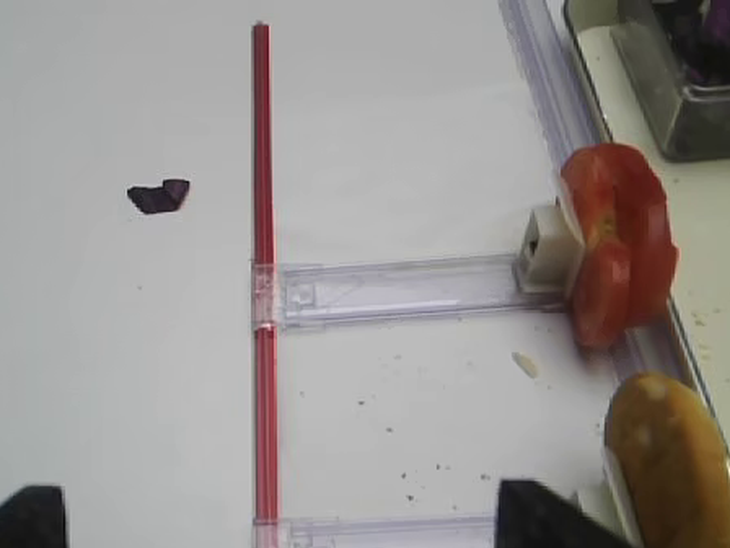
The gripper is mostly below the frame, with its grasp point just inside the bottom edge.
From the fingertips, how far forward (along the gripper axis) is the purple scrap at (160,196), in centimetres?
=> 35.3 cm.
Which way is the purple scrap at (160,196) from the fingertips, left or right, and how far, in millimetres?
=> Left: 63 mm.
